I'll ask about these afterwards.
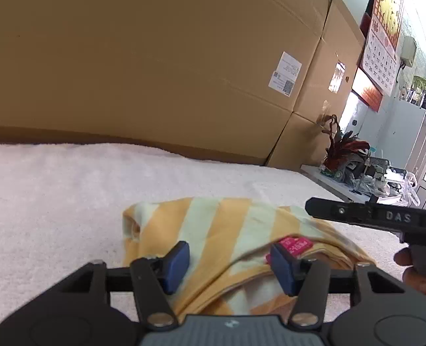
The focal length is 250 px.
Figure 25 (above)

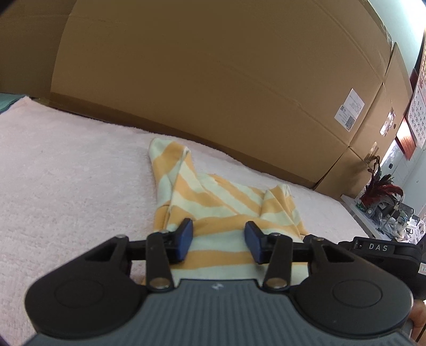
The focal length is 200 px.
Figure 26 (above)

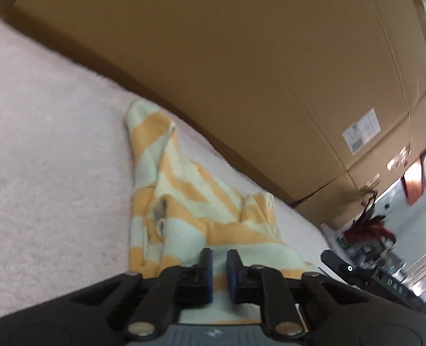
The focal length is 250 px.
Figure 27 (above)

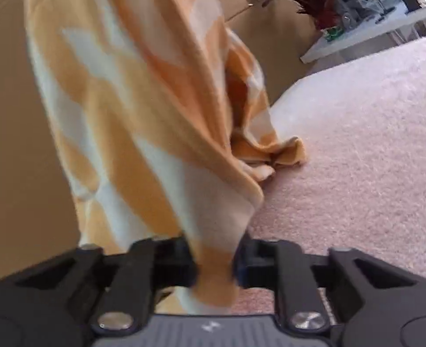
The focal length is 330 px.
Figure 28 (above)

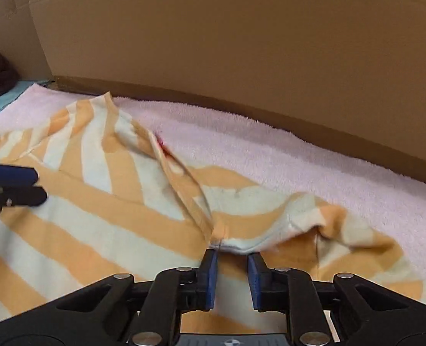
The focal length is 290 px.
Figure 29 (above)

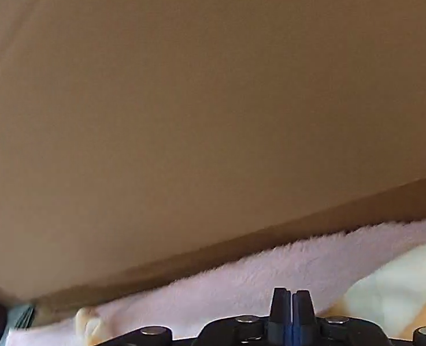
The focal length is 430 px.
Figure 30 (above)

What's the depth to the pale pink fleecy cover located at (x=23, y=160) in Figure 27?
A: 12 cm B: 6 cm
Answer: A: 12 cm
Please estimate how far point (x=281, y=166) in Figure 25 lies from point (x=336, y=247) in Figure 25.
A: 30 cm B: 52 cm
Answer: B: 52 cm
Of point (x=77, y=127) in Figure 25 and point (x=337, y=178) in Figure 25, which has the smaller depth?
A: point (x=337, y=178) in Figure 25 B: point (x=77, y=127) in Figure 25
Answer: B: point (x=77, y=127) in Figure 25
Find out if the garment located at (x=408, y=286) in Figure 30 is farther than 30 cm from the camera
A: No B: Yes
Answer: A: No
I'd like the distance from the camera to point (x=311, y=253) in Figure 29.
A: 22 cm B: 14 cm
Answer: B: 14 cm
